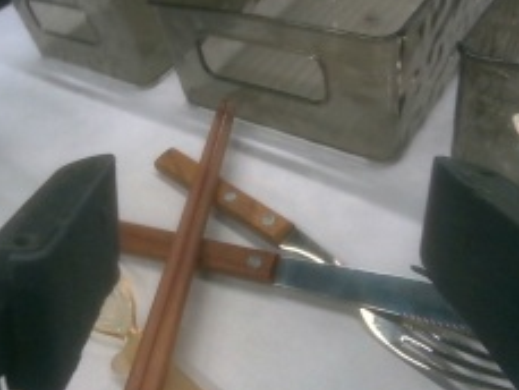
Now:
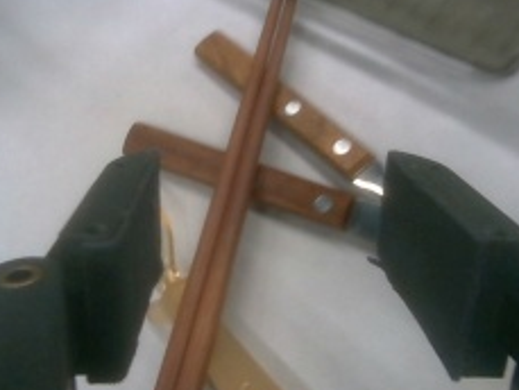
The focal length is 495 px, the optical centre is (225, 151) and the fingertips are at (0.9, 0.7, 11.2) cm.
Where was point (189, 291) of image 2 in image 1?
[145, 338]
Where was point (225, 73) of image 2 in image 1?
[178, 177]
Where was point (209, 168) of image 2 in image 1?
[164, 246]
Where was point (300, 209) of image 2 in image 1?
[237, 269]
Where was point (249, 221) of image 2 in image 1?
[196, 284]
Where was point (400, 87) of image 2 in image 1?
[314, 178]
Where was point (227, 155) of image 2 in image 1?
[178, 233]
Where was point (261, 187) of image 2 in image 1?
[205, 255]
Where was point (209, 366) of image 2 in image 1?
out of view
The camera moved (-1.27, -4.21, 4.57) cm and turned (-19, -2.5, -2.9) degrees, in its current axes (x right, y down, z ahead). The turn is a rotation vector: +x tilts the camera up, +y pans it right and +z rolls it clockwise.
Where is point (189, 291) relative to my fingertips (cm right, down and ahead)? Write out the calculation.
In image 1: (145, 338)
Lens distortion: small
Without the rotation = (145, 338) rotated by (19, 2.5, 2.9) degrees = (167, 162)
Shift in y = 162 - 291 = -129 px
Pixels from centre = 162 - 151 = 11 px
Depth = (focal length · move down - pixels from centre · move ahead) / shift = (495 · (-4.21) - 11 · 4.57) / (-129) = (-2083.95 - 50.27) / (-129) = -2134.22 / (-129) = 16.5 cm
Right of the camera = (x - centre x) · depth / focal length = (189 - 225) · 16.5 / 495 = -1.2 cm
Down from the camera = (y - centre y) · depth / focal length = (291 - 151) · 16.5 / 495 = 4.7 cm
Offset = (right, down, depth) - fingertips = (-1.2, 4.7, 16.5) - (0.9, 0.7, 11.2) = (-2.1, 4.0, 5.3) cm
Is that point where the fingertips would close? no
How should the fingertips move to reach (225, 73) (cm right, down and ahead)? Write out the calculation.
In image 1: (178, 177)
Lens distortion: small
Without the rotation = (178, 177) rotated by (19, 2.5, 2.9) degrees = (201, 7)
Shift in y = 7 - 73 = -66 px
Pixels from centre = 7 - 151 = -144 px
Depth = (focal length · move down - pixels from centre · move ahead) / shift = (495 · (-4.21) - (-144) · 4.57) / (-66) = (-2083.95 - (-658.08)) / (-66) = -1425.87 / (-66) = 21.6 cm
Right of the camera = (x - centre x) · depth / focal length = (225 - 225) · 21.6 / 495 = 0.0 cm
Down from the camera = (y - centre y) · depth / focal length = (73 - 151) · 21.6 / 495 = -3.4 cm
Offset = (right, down, depth) - fingertips = (0.0, -3.4, 21.6) - (0.9, 0.7, 11.2) = (-0.9, -4.1, 10.4) cm
Is that point where the fingertips would close? no
